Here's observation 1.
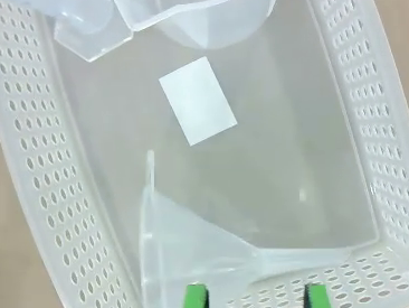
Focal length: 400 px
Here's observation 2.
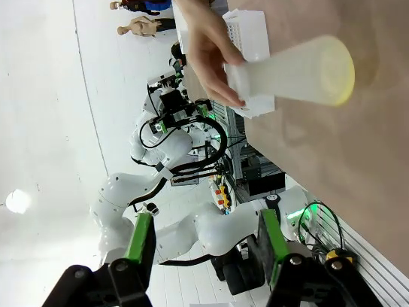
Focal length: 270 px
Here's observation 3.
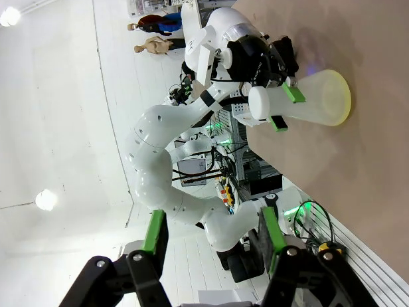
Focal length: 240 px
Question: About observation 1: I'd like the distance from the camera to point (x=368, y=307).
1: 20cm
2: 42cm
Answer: 1

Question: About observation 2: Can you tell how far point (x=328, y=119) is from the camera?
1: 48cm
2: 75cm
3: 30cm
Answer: 1

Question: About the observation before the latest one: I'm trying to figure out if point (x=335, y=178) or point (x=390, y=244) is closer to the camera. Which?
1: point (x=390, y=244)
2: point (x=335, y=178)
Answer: 1

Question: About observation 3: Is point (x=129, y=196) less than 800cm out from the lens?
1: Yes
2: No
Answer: 1

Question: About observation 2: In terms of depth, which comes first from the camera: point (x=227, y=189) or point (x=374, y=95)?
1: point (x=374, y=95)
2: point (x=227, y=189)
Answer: 1

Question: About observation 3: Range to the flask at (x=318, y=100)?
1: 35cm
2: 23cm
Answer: 1

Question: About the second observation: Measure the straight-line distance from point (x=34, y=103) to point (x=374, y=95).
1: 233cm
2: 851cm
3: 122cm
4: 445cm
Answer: 4

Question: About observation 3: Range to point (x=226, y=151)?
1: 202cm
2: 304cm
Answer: 1

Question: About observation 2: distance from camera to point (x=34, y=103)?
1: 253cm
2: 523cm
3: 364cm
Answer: 3

